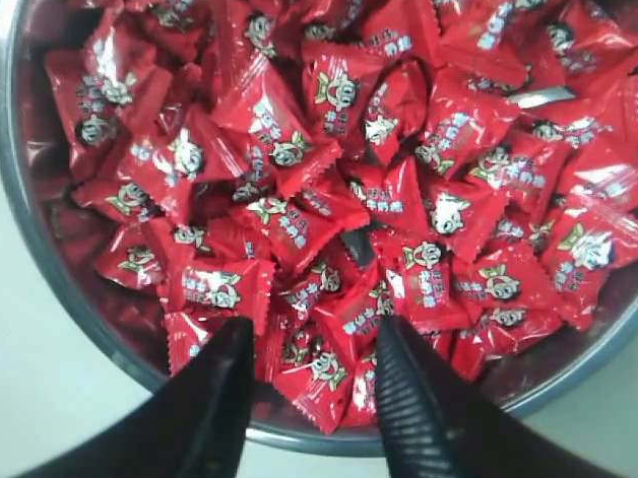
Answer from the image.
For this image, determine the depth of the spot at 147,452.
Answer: Depth: 66 mm.
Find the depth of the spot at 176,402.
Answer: I'd say 80 mm.
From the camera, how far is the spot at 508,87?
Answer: Roughly 164 mm from the viewpoint.
